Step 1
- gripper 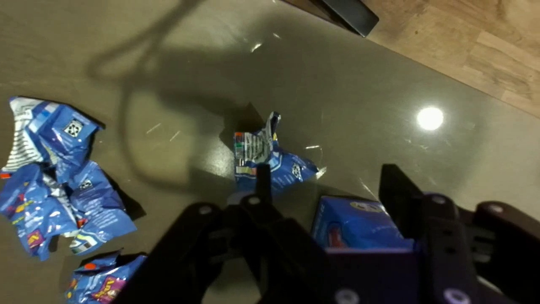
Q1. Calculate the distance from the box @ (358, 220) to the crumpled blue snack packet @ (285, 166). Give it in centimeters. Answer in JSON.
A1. {"answer_cm": 6.8}

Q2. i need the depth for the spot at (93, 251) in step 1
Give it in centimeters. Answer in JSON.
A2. {"answer_cm": 27.2}

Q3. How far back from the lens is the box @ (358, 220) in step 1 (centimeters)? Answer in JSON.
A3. {"answer_cm": 23.1}

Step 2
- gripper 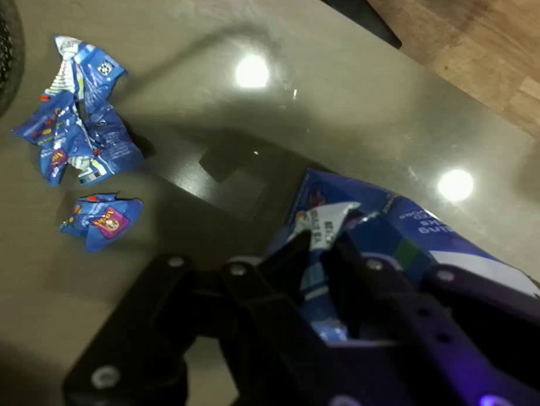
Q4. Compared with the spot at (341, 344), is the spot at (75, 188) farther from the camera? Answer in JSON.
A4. {"answer": true}

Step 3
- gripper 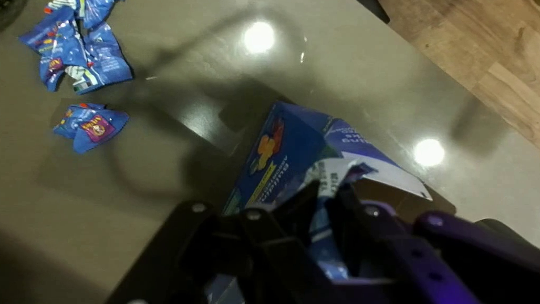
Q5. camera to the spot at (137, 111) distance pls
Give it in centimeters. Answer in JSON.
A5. {"answer_cm": 42.2}

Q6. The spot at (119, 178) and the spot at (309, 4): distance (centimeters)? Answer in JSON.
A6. {"answer_cm": 28.5}

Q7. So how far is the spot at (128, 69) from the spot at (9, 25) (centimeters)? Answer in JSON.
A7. {"answer_cm": 13.8}

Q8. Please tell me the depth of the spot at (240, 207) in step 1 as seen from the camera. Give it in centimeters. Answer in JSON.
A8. {"answer_cm": 12.3}

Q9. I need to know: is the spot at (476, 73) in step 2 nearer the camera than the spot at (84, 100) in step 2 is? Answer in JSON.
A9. {"answer": false}

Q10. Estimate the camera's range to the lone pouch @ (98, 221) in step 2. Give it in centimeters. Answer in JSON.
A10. {"answer_cm": 38.2}

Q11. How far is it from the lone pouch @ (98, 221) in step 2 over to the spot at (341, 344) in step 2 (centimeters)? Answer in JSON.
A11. {"answer_cm": 33.8}

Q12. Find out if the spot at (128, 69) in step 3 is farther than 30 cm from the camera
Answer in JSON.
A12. {"answer": true}

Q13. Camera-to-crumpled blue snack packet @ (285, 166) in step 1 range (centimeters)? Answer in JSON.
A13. {"answer_cm": 23.6}

